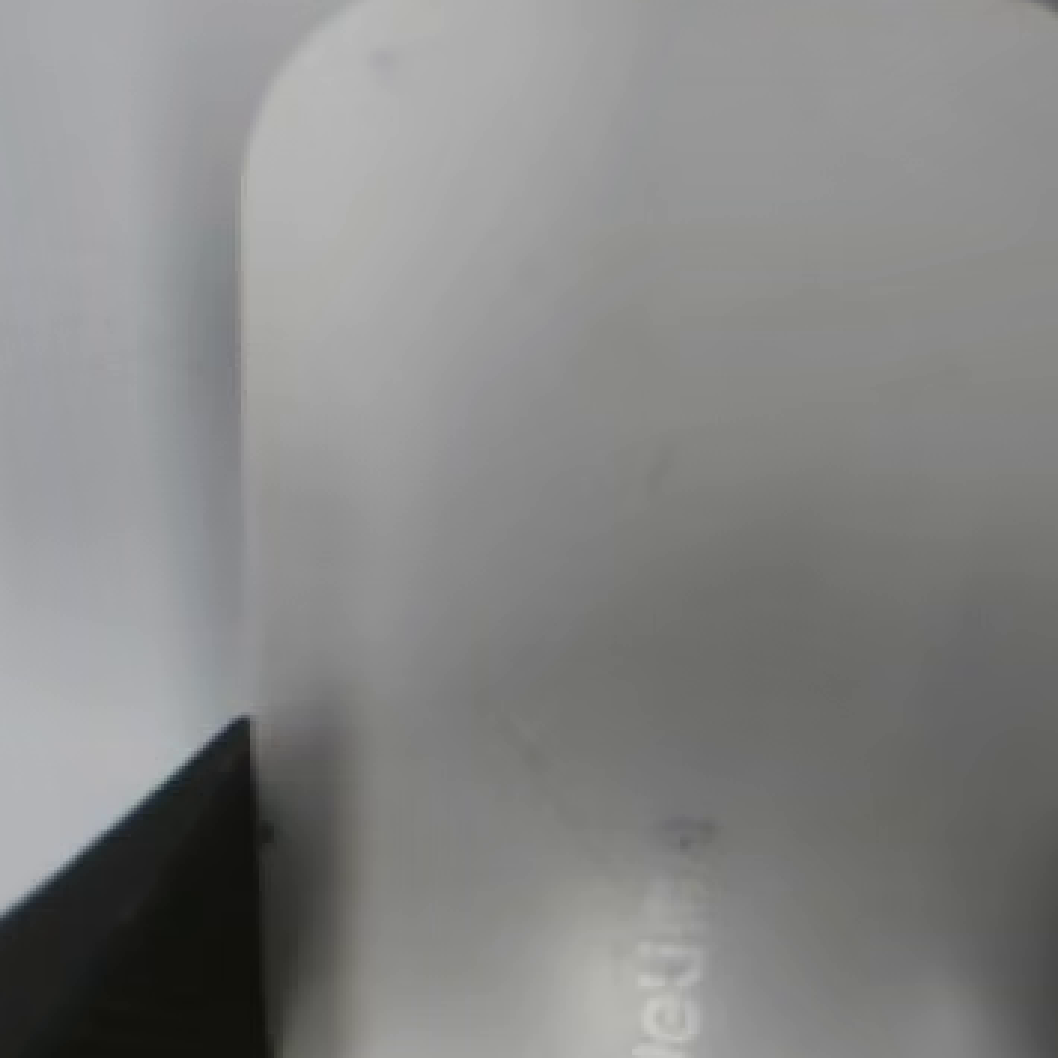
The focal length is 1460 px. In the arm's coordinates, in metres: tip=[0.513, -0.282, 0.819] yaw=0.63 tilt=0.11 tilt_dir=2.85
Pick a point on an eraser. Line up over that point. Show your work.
Eraser: pixel (695, 588)
Where the gripper would land: (672, 810)
Offset right in the image ≈ 0.002 m
Offset up in the image ≈ 0.027 m
Image right, in the arm's axes = (cos(yaw), sin(yaw)) = (cos(0.63), sin(0.63)) = (0.808, 0.589)
Image up, in the arm's axes = (-sin(yaw), cos(yaw)) = (-0.589, 0.808)
Move = offset right × image right + offset up × image up = 0.002 × (0.808, 0.589) + 0.027 × (-0.589, 0.808) = (-0.014, 0.023) m
Target = tip + move = (0.513, -0.282) + (-0.014, 0.023) = (0.499, -0.259) m
Distance to move = √((-0.014)² + 0.023²) = 0.027 m
Lined up to begin with (within 0.02 m)? 0.027 ≥ 0.02, so no
